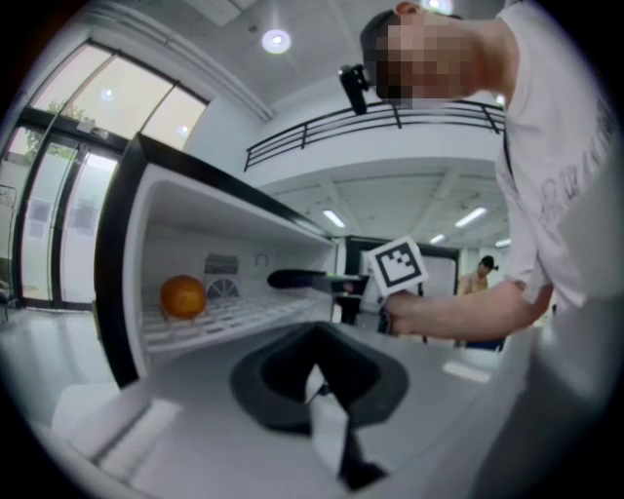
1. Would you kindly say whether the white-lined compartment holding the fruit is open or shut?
The compartment is open, so its inside can be seen.
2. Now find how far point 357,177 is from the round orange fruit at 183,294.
270.4 centimetres
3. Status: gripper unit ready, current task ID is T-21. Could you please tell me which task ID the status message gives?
The task ID given is T-21.
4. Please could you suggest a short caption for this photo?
Reaching toward a fruit on a shelf
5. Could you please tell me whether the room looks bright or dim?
The room looks bright, with ceiling lights on and daylight coming through the glass.
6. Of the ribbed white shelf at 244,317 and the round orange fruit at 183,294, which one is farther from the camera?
the ribbed white shelf
